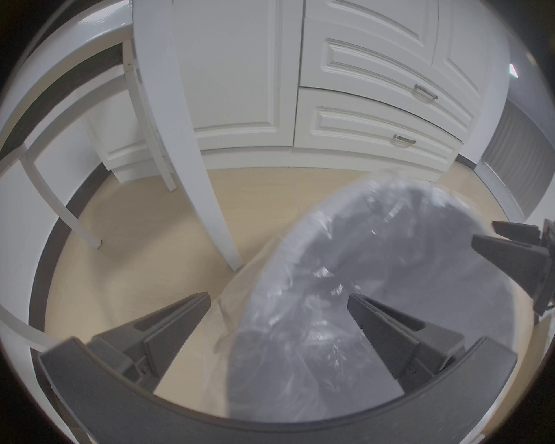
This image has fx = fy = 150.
pixel <171, 340> distance to camera (millimetres)	49
pixel <184, 117> distance to camera (millimetres)	82
pixel <234, 249> distance to camera (millimetres)	237
